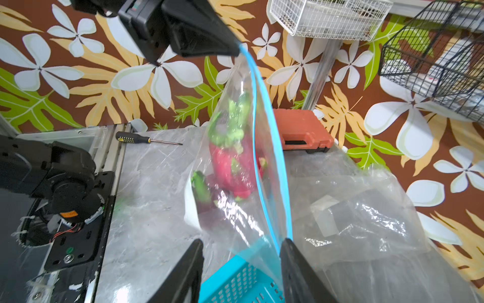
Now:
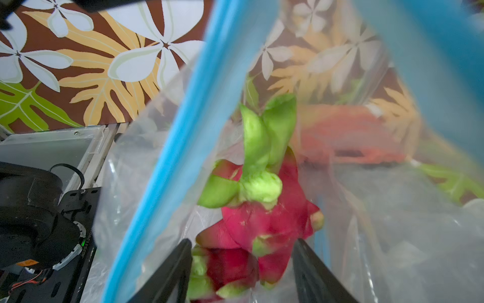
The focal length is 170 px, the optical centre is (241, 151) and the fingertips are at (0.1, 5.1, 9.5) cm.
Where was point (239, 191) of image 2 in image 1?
[225, 141]
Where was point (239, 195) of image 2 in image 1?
[224, 143]
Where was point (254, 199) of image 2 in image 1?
[232, 143]
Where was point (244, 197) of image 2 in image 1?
[227, 144]
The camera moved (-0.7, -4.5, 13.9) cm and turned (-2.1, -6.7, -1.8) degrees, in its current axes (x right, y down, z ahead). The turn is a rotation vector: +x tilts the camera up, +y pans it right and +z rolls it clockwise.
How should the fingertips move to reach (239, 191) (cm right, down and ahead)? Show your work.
In image 1: (225, 141)
Lens distortion: small, but non-square pixels can throw off triangulation
Depth by eye ≈ 11.6 cm
Right of the camera = (x − centre x) × depth / focal length = (239 − 241) × 11.6 / 170 = -0.1 cm
Down from the camera = (y − centre y) × depth / focal length = (191 − 151) × 11.6 / 170 = 2.7 cm
From the fingertips = (right, down, depth) − fingertips = (-0.1, 2.7, 11.6) − (0.1, 5.1, 9.5) = (-0.2, -2.4, 2.1) cm
Is that point where the fingertips would close? no
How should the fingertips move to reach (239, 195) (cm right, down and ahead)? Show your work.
In image 1: (224, 143)
Lens distortion: small, but non-square pixels can throw off triangulation
Depth by eye ≈ 11.7 cm
Right of the camera ≈ -0.1 cm
Down from the camera ≈ 2.8 cm
From the fingertips = (right, down, depth) − fingertips = (-0.1, 2.8, 11.7) − (0.1, 5.1, 9.5) = (-0.2, -2.3, 2.2) cm
Is that point where the fingertips would close? no
